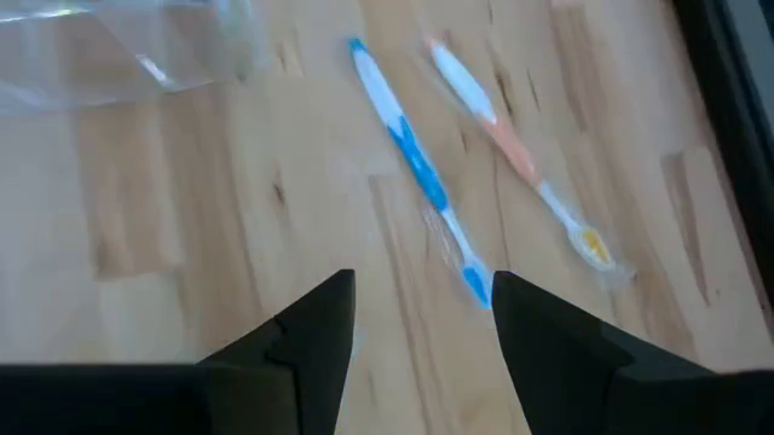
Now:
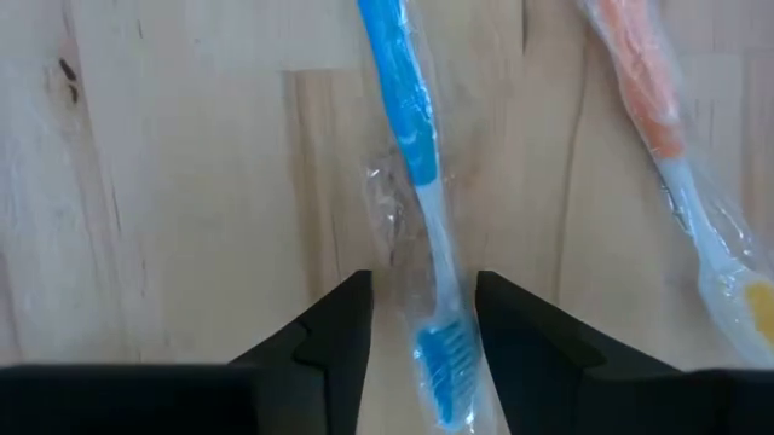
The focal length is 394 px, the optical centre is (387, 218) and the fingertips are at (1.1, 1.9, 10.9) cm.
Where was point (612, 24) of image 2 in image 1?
[498, 136]
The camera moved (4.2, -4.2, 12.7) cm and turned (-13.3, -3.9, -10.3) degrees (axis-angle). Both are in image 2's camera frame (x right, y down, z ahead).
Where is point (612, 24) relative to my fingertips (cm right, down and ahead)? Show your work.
Same point in image 1: (498, 136)
Lens distortion: small
Corrected for the turn = (498, 136) rotated by (13.3, 3.9, 10.3) degrees = (560, 58)
Parallax in x = 560 − 612 = -52 px
Pixels from centre = 560 − 387 = 173 px
Depth = (focal length × move right − pixels from centre × move ahead) ÷ parallax = (394 × 4.2 − 173 × 12.7) ÷ (-52) = (1654.8 − 2197.1) ÷ (-52) = -542.3 ÷ (-52) = 10.4 cm
Right of the camera = (x − centre x) × depth ÷ focal length = (612 − 387) × 10.4 ÷ 394 = 5.9 cm
Down from the camera = (y − centre y) × depth ÷ focal length = (24 − 218) × 10.4 ÷ 394 = -5.1 cm
From the fingertips = (right, down, depth) − fingertips = (5.9, -5.1, 10.4) − (1.1, 1.9, 10.9) = (4.8, -7.0, -0.5) cm
Between the fingers? no
